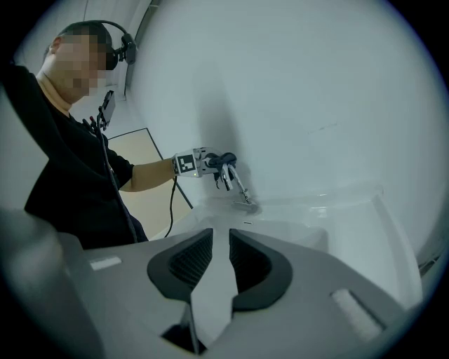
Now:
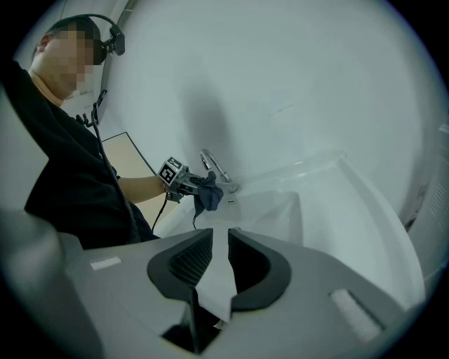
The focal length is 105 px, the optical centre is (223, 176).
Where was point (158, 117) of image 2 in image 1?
[178, 118]
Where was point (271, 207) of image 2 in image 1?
[291, 238]
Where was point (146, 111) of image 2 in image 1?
[167, 111]
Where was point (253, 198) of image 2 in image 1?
[273, 225]
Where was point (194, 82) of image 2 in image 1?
[221, 84]
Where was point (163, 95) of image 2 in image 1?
[186, 95]
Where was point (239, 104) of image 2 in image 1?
[273, 115]
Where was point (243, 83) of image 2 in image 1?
[280, 91]
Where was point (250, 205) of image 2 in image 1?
[268, 231]
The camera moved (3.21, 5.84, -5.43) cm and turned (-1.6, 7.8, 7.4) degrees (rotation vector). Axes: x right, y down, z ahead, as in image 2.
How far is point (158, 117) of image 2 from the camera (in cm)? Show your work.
In image 1: (178, 118)
Lens distortion: too large to triangulate
Depth ≈ 63.1 cm
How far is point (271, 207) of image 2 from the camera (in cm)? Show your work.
In image 1: (291, 238)
Lens distortion: too large to triangulate
Depth ≈ 41.2 cm
